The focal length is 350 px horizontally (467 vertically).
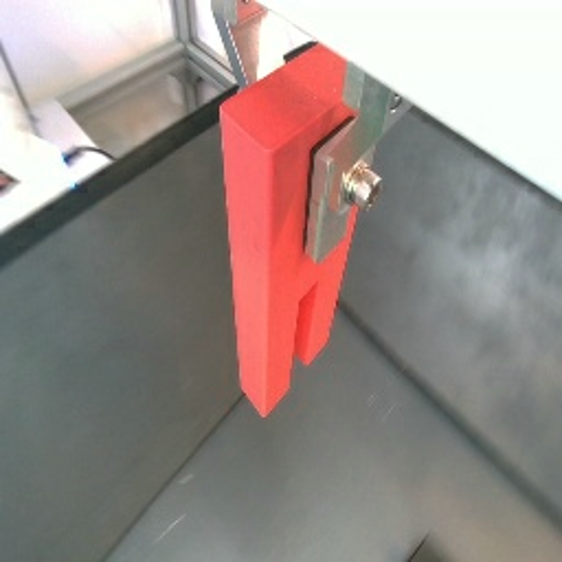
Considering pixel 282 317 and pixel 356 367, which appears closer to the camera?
pixel 282 317

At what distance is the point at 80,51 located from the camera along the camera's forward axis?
71.0 centimetres

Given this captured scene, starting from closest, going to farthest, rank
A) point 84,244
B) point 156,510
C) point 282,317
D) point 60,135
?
1. point 282,317
2. point 84,244
3. point 156,510
4. point 60,135

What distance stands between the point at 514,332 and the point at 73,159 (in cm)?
59.2

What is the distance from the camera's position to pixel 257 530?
0.339 meters

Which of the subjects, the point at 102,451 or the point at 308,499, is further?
the point at 308,499

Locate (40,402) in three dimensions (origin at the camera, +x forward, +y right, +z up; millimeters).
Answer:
(282, -194, -74)

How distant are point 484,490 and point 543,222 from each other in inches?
8.85

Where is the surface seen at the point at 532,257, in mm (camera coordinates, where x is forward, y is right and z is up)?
(366, 278, 21)

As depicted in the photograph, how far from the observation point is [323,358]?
430mm

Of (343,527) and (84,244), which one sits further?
(343,527)

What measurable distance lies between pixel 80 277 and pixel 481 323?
0.414m

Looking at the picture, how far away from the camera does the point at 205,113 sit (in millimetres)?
360

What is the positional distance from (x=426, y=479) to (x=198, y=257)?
30.3 centimetres

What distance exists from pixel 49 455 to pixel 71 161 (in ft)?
1.076

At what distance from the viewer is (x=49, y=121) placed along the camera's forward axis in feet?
1.971

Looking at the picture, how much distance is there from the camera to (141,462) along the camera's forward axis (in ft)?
1.086

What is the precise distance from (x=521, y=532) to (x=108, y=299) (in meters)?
0.444

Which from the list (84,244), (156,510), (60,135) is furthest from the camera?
(60,135)

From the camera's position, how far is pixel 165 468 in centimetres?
34.5

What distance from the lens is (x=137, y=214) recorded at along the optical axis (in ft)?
1.053

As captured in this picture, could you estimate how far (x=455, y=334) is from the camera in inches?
15.59

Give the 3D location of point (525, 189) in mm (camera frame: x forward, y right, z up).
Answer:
(371, 274, 77)
